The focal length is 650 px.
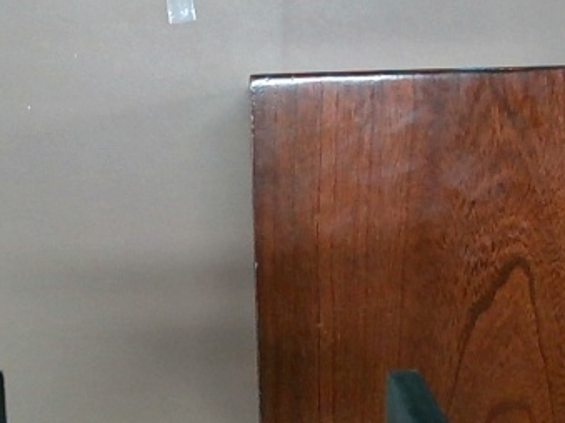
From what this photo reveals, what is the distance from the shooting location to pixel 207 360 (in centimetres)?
61.1

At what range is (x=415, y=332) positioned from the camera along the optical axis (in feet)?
1.318

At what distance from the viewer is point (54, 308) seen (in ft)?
1.949

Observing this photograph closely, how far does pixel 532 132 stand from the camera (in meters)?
0.389

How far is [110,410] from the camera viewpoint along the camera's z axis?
2.007ft

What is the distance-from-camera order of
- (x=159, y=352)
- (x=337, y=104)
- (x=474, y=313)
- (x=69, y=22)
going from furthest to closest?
(x=159, y=352) → (x=69, y=22) → (x=474, y=313) → (x=337, y=104)

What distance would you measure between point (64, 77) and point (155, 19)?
99 millimetres

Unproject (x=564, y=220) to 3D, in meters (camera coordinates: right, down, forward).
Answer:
(0.167, 0.005, 0.398)

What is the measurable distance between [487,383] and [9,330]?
419mm

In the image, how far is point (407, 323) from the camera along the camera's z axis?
400 millimetres

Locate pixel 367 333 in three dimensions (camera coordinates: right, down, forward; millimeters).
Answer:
(50, 72, 399)

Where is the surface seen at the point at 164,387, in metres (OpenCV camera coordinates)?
(-0.111, 0.163, 0.612)

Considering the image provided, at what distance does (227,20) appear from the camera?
22.35 inches

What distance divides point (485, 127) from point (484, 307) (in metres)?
0.108

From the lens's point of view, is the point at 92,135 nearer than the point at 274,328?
No

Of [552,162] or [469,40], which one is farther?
[469,40]

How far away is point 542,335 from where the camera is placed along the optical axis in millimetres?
408

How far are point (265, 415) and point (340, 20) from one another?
1.141ft

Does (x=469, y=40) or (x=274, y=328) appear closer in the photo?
(x=274, y=328)

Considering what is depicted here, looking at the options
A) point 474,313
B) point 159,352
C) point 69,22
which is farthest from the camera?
point 159,352

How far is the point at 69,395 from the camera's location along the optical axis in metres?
0.607

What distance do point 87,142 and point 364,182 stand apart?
29.7 centimetres

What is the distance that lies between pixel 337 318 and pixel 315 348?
0.022 metres
